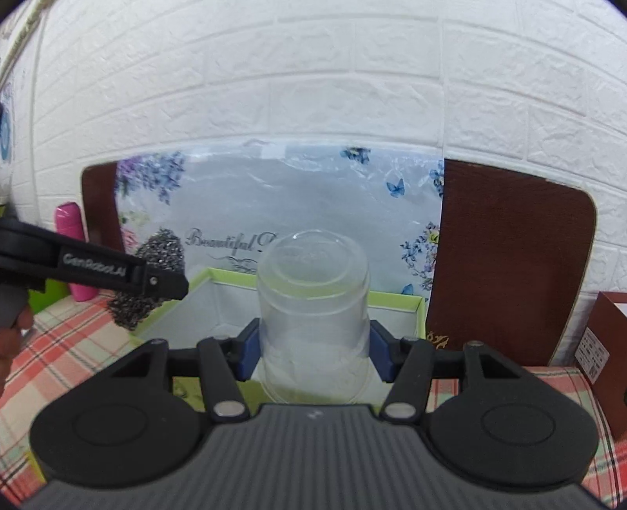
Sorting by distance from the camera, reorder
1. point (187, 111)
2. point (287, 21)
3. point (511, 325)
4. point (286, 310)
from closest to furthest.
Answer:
point (286, 310) < point (287, 21) < point (511, 325) < point (187, 111)

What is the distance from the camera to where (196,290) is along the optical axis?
347mm

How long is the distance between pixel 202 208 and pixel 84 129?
1.271 feet

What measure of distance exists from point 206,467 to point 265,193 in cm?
31.4

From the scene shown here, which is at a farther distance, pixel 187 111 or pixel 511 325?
pixel 187 111

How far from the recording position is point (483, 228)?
27.3cm

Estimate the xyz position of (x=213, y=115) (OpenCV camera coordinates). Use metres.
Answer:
(-0.133, -0.183, 0.340)

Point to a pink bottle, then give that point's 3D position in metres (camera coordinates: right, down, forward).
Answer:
(70, 221), at (-0.465, -0.062, 0.408)

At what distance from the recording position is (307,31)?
27.0 centimetres

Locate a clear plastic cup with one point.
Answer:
(314, 298)

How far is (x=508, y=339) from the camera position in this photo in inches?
11.81

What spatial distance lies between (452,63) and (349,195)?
7.66 inches

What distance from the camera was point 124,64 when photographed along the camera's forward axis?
13.60 inches

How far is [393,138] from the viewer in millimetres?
292

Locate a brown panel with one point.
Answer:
(506, 255)

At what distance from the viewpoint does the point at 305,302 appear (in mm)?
102

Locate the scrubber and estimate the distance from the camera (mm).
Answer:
[157, 255], 192 mm

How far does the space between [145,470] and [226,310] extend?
37.3 centimetres

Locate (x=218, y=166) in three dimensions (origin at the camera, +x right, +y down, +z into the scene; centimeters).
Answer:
(-11.8, -10.7, 33.6)

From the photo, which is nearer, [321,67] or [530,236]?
[530,236]

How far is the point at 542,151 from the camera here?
0.241 metres
